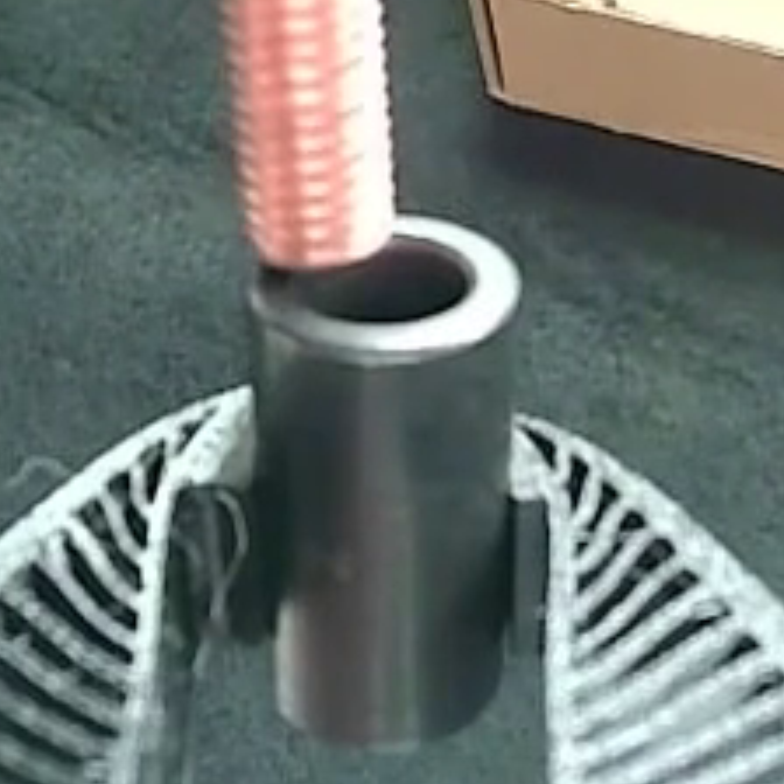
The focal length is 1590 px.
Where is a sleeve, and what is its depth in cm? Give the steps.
Pixel: (393, 579)
Edges: (358, 748), (398, 225)
Size in the image = sqrt((398 - 358)**2 + (748 - 225)**2) = 525 px
Physical size ~ 4.1 cm
Distance from the camera = focal length * physical size / size in the image = 1590 * 4.1 / 525 = 12.4 cm
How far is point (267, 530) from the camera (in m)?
0.123
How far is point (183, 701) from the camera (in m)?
0.103
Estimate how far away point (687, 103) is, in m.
0.320
